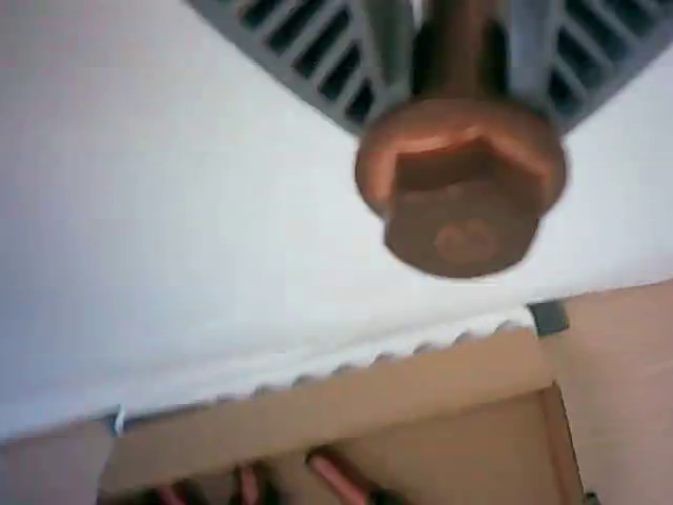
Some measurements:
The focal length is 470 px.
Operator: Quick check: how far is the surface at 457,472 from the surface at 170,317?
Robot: 0.215m
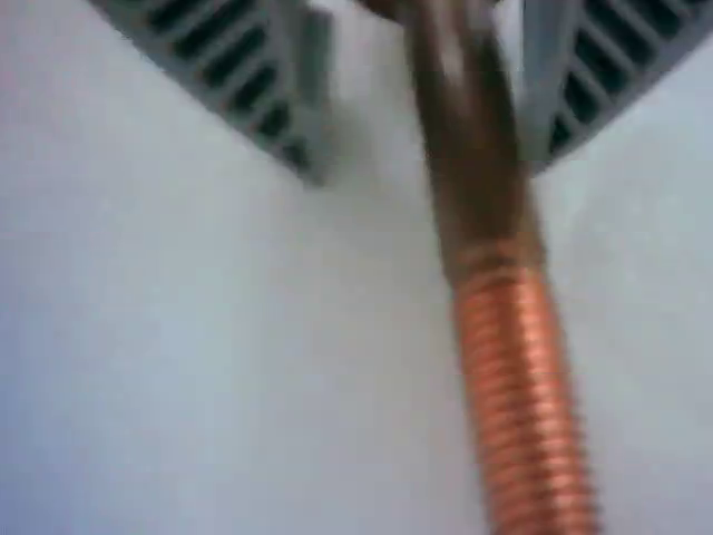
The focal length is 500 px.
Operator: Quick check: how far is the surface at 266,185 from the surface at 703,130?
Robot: 0.106m
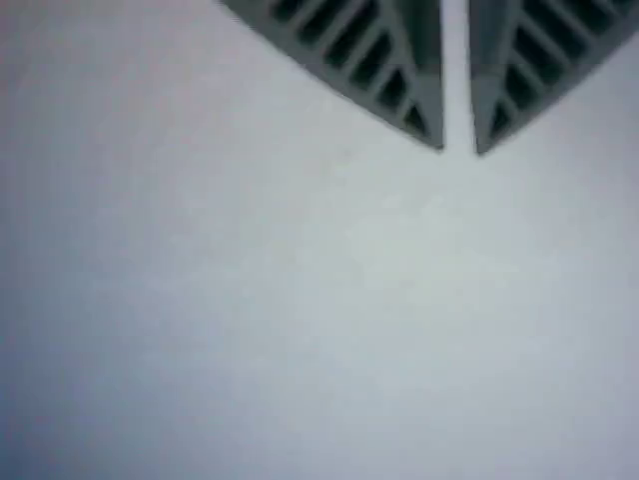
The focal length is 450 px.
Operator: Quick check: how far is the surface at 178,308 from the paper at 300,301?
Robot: 0.053m
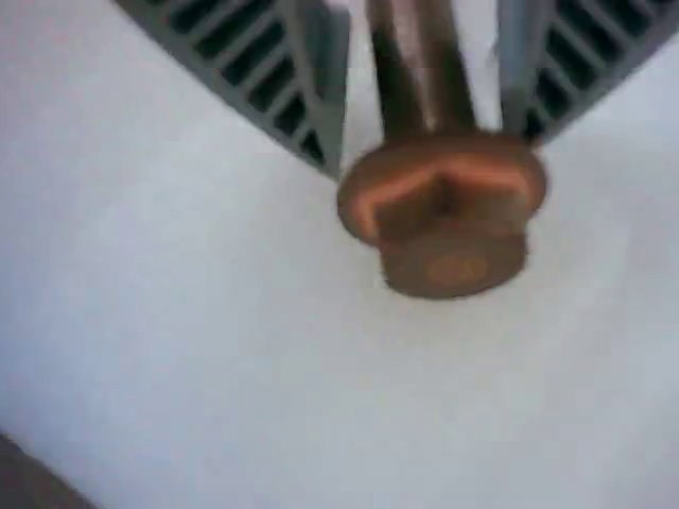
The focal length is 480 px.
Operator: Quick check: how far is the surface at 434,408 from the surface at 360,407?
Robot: 0.025m
